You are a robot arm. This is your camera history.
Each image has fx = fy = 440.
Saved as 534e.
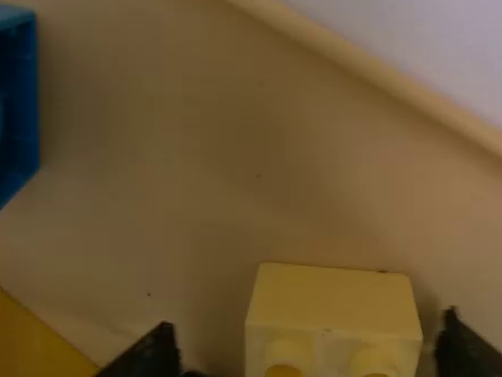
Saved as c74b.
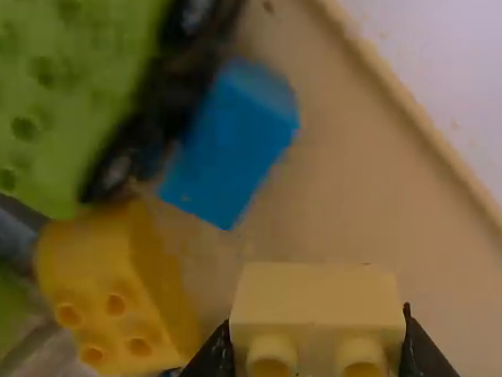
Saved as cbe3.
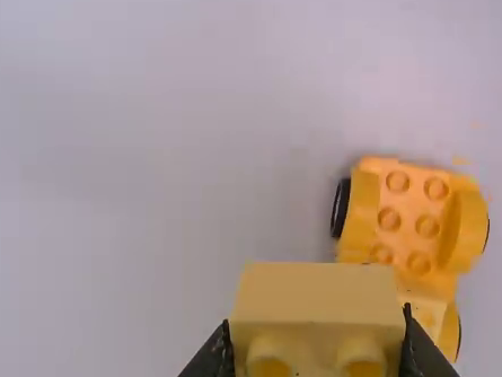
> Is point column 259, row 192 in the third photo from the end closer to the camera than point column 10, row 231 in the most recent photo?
Yes
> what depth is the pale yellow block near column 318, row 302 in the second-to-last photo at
~0.085 m
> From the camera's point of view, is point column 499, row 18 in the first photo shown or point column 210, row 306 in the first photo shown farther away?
Point column 210, row 306 in the first photo shown
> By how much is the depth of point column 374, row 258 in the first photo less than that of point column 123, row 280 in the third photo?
0.122 m
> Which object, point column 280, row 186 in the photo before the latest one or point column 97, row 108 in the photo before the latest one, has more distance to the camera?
Point column 280, row 186 in the photo before the latest one
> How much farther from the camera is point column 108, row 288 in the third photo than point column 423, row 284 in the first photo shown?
0.122 m
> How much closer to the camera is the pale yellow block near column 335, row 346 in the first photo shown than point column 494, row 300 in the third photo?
0.118 m
